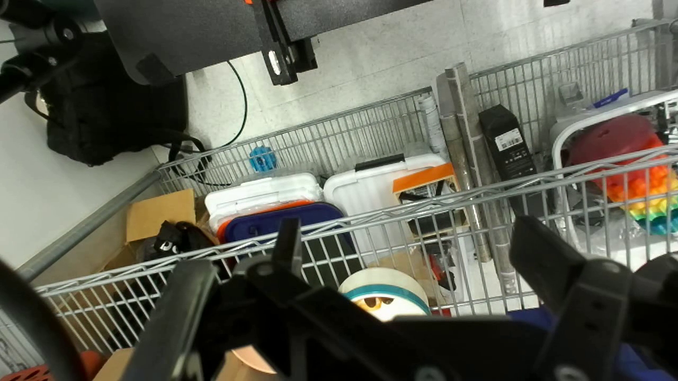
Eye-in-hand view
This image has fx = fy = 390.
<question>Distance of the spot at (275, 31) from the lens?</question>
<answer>about 32.3 centimeters</answer>
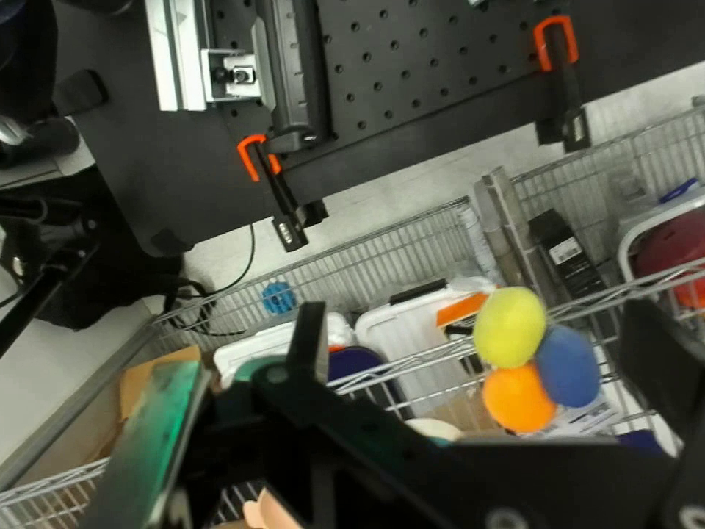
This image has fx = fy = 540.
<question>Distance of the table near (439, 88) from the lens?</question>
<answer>about 45.7 centimeters</answer>
